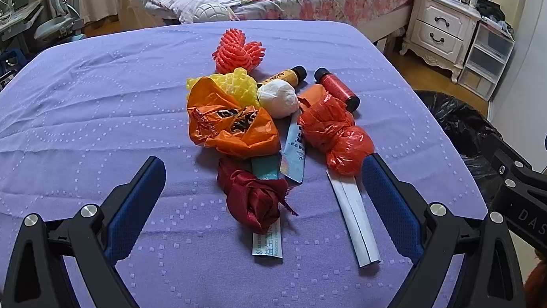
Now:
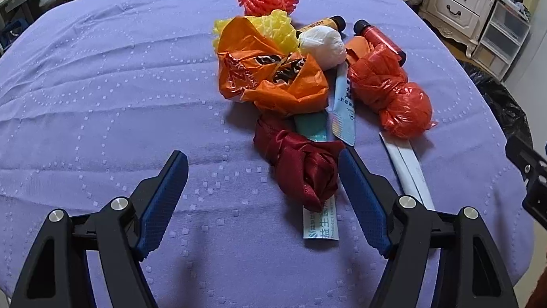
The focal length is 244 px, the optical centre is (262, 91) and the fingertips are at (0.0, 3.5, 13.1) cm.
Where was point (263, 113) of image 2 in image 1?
[222, 157]
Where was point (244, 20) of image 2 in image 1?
[208, 80]
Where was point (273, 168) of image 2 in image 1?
[227, 200]
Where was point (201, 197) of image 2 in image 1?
[175, 222]
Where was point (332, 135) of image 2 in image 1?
[281, 173]
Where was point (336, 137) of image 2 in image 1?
[284, 175]
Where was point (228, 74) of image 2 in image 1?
[196, 125]
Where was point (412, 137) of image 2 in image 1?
[355, 173]
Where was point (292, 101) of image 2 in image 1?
[244, 147]
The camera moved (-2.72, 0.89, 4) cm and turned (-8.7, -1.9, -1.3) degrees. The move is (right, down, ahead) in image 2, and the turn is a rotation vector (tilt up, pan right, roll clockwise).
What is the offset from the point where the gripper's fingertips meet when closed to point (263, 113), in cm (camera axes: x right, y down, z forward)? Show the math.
Same point in image 1: (222, 157)
Lens distortion: small
With the camera's turn undone = (222, 157) rotated by (8.7, 1.9, 1.3) degrees = (230, 118)
Parallax in x = 230 - 263 = -33 px
Pixels from centre = 230 - 262 = -32 px
Depth = (focal length * move right - pixels from centre * move ahead) / parallax = (244 * (-2.72) - (-32) * 4) / (-33) = (-663.68 - (-128)) / (-33) = -535.68 / (-33) = 16.2 cm
Right of the camera = (x - centre x) * depth / focal length = (263 - 262) * 16.2 / 244 = 0.1 cm
Down from the camera = (y - centre y) * depth / focal length = (113 - 91) * 16.2 / 244 = 1.5 cm
From the fingertips = (right, down, depth) - fingertips = (0.1, 1.5, 16.2) - (0.0, 3.5, 13.1) = (0.1, -2.0, 3.1) cm
Would the fingertips close on that exact spot? no
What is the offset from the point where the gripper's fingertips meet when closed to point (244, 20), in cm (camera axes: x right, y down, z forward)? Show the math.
Same point in image 1: (208, 80)
Lens distortion: small
With the camera's turn undone = (208, 80) rotated by (8.7, 1.9, 1.3) degrees = (216, 41)
Parallax in x = 216 - 244 = -28 px
Pixels from centre = 216 - 262 = -46 px
Depth = (focal length * move right - pixels from centre * move ahead) / parallax = (244 * (-2.72) - (-46) * 4) / (-28) = (-663.68 - (-184)) / (-28) = -479.68 / (-28) = 17.1 cm
Right of the camera = (x - centre x) * depth / focal length = (244 - 262) * 17.1 / 244 = -1.3 cm
Down from the camera = (y - centre y) * depth / focal length = (20 - 91) * 17.1 / 244 = -5.0 cm
From the fingertips = (right, down, depth) - fingertips = (-1.3, -5.0, 17.1) - (0.0, 3.5, 13.1) = (-1.3, -8.5, 4.0) cm
Would the fingertips close on that exact spot? no
